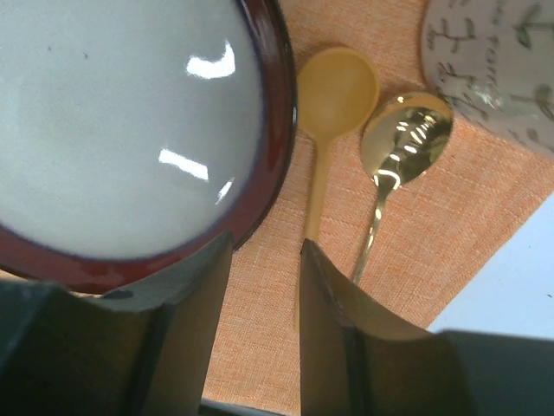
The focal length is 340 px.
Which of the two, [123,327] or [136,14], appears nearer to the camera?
[123,327]

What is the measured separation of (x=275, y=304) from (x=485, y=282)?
12.8cm

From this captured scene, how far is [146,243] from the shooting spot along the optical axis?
190 millimetres

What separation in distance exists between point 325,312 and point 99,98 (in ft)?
0.482

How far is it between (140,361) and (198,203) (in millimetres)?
126

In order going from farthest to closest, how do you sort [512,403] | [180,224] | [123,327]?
[180,224] → [123,327] → [512,403]

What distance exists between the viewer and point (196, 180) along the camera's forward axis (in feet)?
0.575

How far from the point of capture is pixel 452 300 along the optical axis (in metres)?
0.206

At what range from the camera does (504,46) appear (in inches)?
4.05

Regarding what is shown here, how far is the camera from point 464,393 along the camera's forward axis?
3.1cm

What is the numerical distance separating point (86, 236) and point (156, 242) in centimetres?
4.0

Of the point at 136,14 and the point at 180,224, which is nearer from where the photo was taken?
the point at 136,14

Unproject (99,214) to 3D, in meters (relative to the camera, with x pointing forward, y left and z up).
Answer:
(0.184, 0.098, -0.001)

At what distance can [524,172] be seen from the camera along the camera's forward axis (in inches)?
6.81

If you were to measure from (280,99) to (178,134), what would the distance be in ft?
0.176

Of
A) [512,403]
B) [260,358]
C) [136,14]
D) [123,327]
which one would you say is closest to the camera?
[512,403]

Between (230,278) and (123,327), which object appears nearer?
(123,327)

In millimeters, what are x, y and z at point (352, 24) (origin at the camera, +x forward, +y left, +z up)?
(153, -34, 86)

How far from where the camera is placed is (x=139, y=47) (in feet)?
0.498

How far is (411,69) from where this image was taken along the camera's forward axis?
0.160 metres

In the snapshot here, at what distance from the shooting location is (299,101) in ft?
0.500

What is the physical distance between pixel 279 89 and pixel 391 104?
5.1 centimetres

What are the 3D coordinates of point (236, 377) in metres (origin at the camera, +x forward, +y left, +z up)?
(0.233, 0.029, -0.114)
